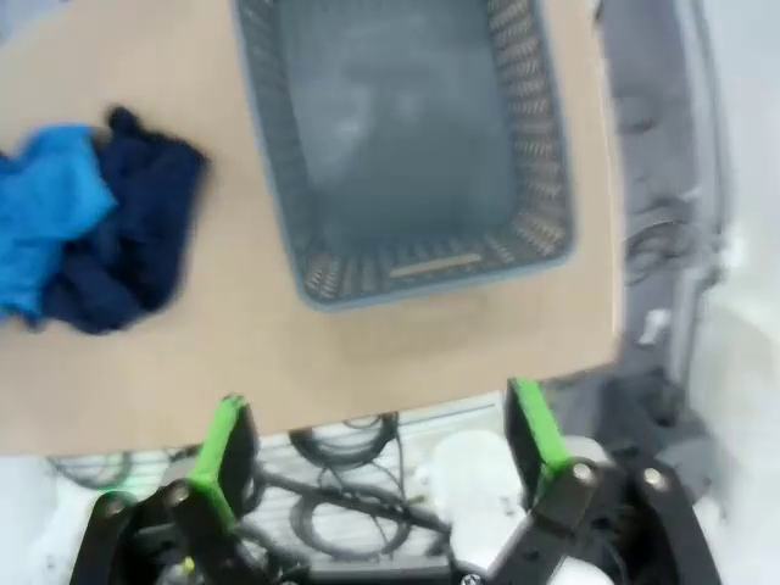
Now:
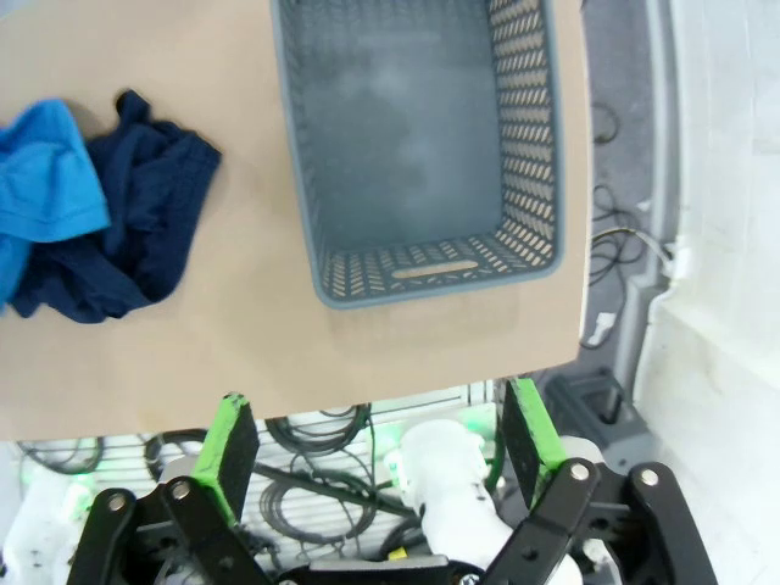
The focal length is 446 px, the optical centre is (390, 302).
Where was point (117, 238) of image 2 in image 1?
[112, 249]
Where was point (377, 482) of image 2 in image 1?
[408, 496]
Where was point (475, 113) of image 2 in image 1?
[474, 94]
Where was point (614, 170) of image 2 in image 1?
[655, 159]
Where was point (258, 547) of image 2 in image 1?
[291, 561]
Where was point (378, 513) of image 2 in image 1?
[413, 528]
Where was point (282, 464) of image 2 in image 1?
[309, 479]
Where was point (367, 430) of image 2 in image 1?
[395, 442]
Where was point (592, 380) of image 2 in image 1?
[645, 382]
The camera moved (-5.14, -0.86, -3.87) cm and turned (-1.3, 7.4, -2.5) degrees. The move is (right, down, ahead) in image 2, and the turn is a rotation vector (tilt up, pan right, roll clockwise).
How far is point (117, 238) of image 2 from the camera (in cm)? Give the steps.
Match in image 1: (112, 249)
Lens distortion: too large to triangulate
Depth ≈ 38.6 cm
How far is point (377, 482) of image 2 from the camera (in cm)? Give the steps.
Match in image 1: (408, 496)
Lens distortion: too large to triangulate
Depth ≈ 80.7 cm
